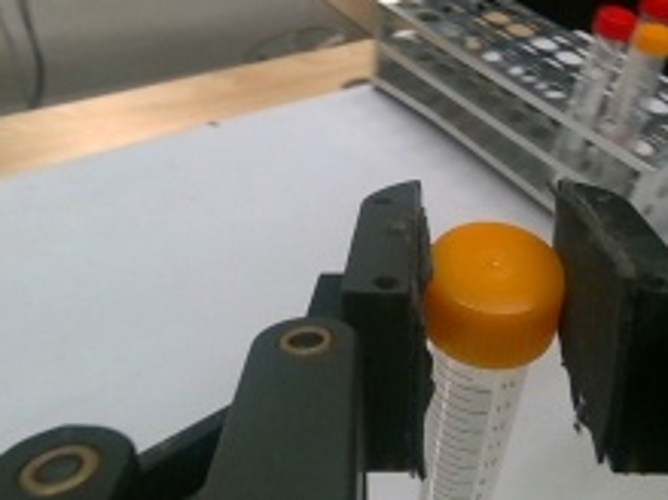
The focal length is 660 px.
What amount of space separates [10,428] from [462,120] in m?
0.325

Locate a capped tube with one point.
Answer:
[468,452]

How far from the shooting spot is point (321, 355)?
0.235ft

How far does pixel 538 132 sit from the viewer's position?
41.3cm

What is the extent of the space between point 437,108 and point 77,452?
0.437 m

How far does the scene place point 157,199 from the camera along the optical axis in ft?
1.347

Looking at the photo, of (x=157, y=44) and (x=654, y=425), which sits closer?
(x=654, y=425)

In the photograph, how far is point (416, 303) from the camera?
0.271 ft

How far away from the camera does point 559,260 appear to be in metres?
0.098

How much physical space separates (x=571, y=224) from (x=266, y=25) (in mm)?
2241

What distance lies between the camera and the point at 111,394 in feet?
1.014

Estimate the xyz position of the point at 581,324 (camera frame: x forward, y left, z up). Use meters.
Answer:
(0.089, -0.034, -0.010)

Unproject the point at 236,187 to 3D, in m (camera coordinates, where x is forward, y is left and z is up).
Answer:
(0.422, 0.059, 0.039)

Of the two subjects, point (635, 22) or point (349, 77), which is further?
point (349, 77)

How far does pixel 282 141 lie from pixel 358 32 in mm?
1866

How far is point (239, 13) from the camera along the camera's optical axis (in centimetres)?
224.7

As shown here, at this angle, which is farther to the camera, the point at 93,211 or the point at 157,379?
the point at 93,211

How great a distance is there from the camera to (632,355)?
0.247 ft
